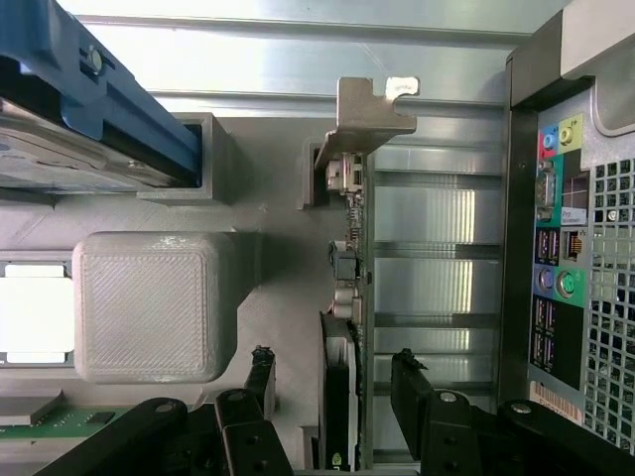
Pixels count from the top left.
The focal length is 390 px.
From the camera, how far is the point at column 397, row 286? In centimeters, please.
22.2
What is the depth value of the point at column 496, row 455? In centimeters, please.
8.7
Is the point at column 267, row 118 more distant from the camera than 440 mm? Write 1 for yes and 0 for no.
0
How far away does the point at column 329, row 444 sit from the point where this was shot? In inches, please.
5.5
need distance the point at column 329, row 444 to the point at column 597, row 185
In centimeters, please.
15.1
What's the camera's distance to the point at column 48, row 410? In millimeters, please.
199
